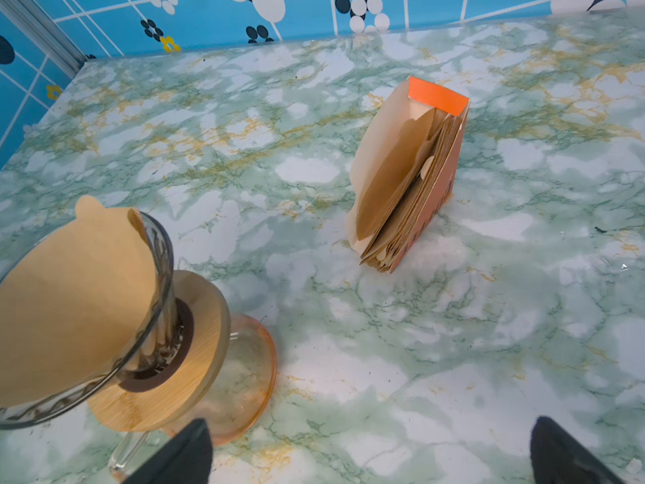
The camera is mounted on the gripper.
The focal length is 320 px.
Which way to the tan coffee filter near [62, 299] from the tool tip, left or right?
left
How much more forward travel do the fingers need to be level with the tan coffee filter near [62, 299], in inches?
approx. 4.0 inches
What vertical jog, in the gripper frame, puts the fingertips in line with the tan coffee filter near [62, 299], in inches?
down: 1.0 inches
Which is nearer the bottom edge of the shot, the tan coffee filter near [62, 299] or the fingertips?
the fingertips
